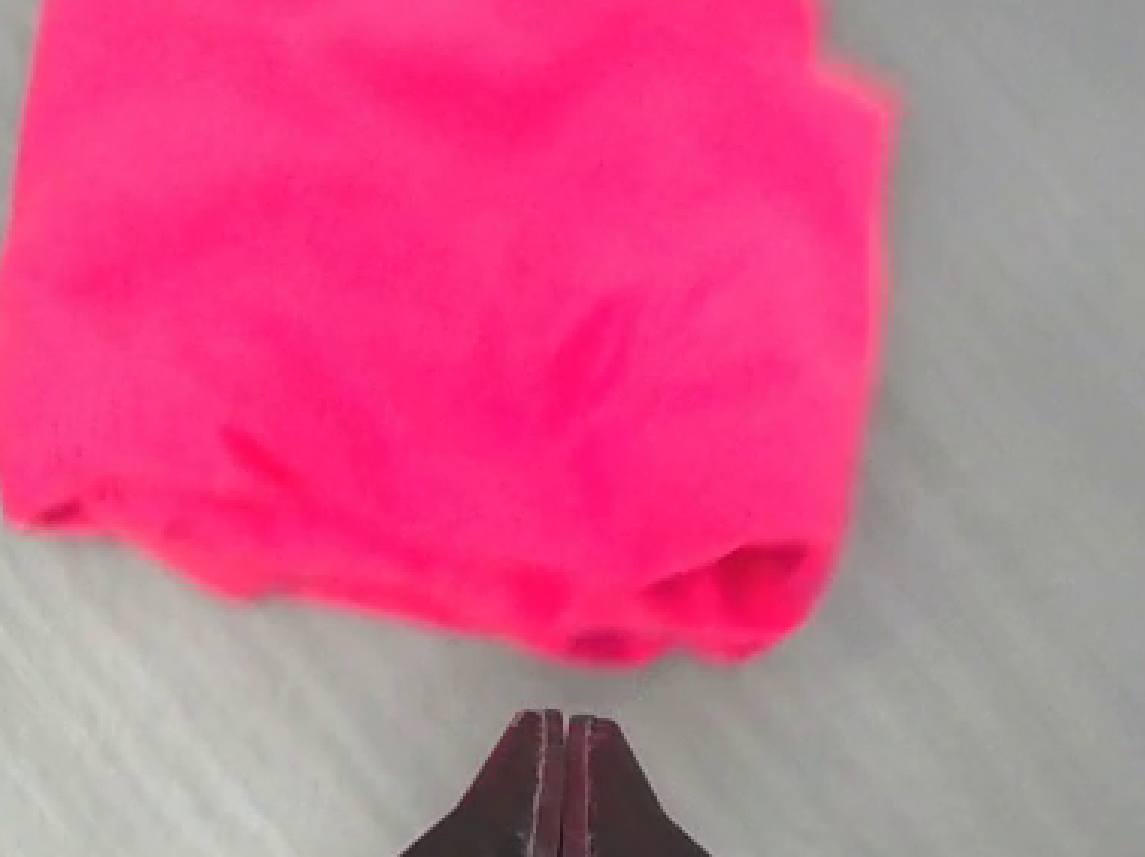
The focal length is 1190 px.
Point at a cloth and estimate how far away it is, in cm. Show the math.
Pixel: (440, 277)
Edges: (17, 167), (876, 320)
Span in the image = sqrt((876 - 17)^2 + (320 - 167)^2) = 873 px
Actual span: about 20.6 cm
Depth = focal length * actual span / span in the image = 1190 * 20.6 / 873 = 28.1 cm
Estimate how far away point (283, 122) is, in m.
0.267
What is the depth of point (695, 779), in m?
0.301
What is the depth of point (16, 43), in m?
0.300
